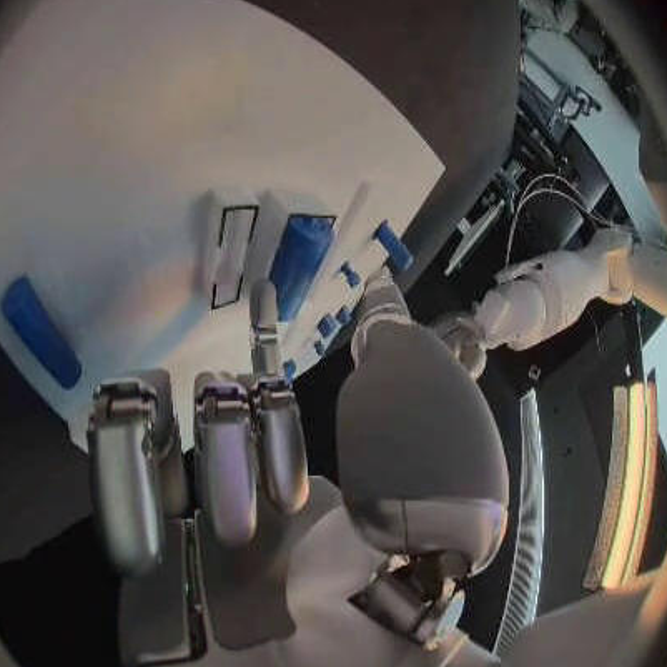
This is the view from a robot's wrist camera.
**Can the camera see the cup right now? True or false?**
false

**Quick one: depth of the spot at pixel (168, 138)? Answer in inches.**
approximately 2.3 inches

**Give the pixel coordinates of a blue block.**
(303, 263)

